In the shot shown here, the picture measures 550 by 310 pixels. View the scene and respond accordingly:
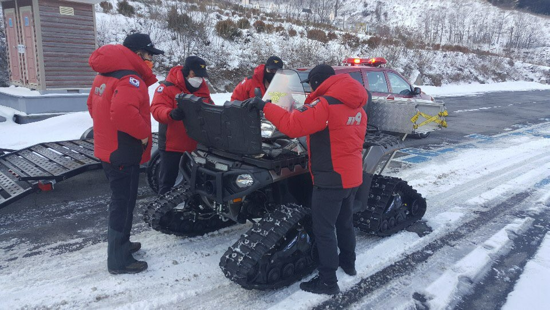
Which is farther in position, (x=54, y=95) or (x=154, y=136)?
(x=54, y=95)

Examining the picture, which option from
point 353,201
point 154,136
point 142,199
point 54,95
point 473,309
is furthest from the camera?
point 54,95

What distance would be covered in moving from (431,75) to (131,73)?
91.3 ft

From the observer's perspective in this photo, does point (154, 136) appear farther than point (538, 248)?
Yes

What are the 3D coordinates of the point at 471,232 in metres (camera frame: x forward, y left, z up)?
(4.36, -2.12, -0.83)

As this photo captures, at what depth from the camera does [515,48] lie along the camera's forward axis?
49750 millimetres

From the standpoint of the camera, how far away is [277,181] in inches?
128

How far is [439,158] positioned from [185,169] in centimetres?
559

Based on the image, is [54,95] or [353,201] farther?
[54,95]

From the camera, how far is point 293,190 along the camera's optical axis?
11.6ft

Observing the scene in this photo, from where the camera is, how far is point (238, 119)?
2.96 meters

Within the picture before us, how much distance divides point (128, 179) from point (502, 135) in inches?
389

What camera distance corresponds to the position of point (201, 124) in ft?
10.8

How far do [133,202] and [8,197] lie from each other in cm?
165

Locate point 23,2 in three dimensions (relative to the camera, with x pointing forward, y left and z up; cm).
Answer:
(1090, 682, 413)

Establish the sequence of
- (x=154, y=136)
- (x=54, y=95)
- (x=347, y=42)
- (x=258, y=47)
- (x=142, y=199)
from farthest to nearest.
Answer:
(x=347, y=42), (x=258, y=47), (x=54, y=95), (x=154, y=136), (x=142, y=199)

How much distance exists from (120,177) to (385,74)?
6553 millimetres

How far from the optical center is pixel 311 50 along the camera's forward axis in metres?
22.9

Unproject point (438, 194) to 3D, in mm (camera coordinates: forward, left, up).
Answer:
(5555, -2257, -542)

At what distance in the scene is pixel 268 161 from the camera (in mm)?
3143

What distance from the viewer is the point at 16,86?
12.1 metres

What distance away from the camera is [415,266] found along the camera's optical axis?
3623 millimetres

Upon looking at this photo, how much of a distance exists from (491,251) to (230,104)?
2951 millimetres
